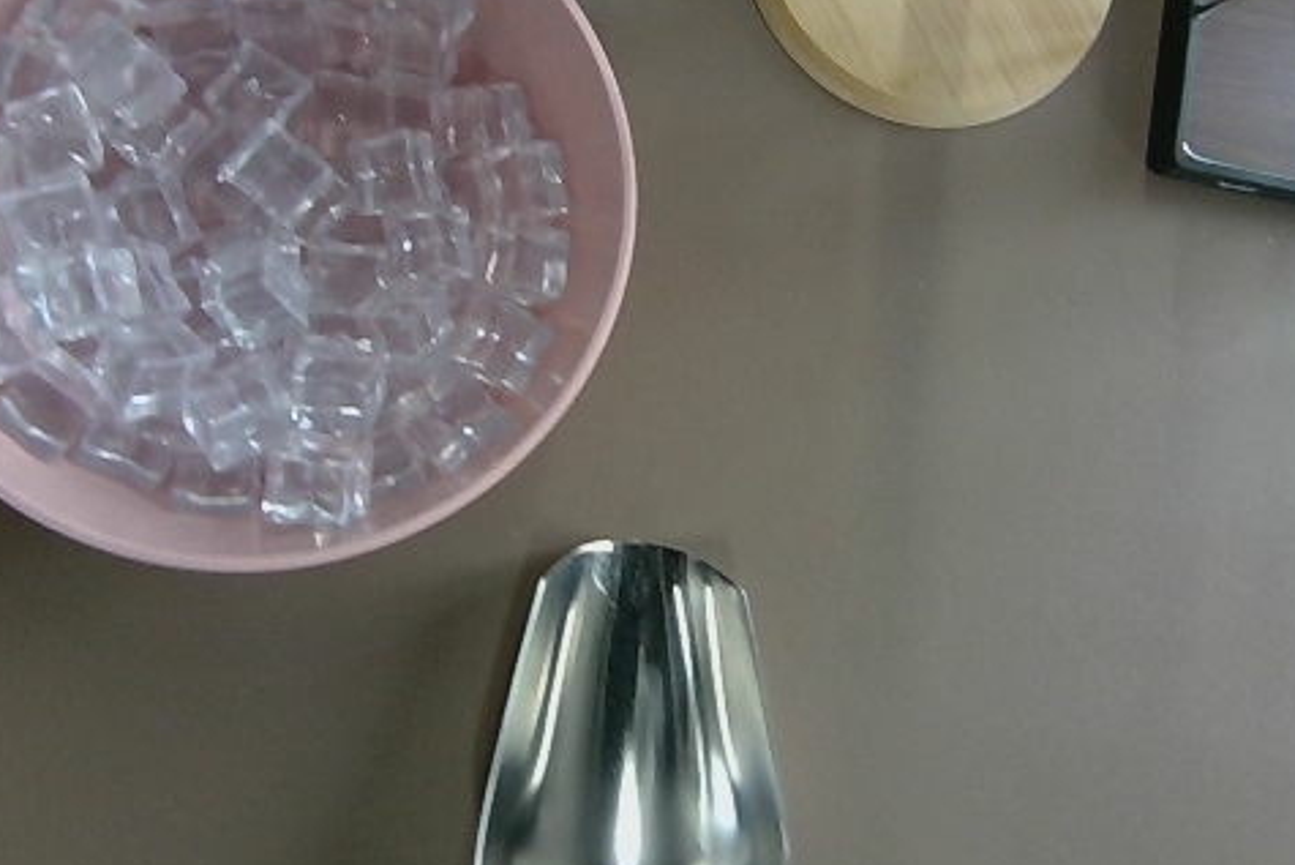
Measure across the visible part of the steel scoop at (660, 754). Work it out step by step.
Physical span ≈ 8.8 cm
Endpoints: (497, 754), (770, 754)
Apparent span = 770 - 497 = 273 px
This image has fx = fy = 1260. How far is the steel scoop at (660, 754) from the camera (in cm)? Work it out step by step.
Distance from the camera = focal length · physical span / apparent span = 1260 · 8.8 / 273 = 40.6 cm
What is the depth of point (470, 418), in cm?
36.2
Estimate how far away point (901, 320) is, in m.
0.465
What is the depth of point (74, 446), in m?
0.344
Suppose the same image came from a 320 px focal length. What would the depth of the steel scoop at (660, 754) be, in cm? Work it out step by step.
Distance from the camera = focal length · physical span / apparent span = 320 · 8.8 / 273 = 10.3 cm
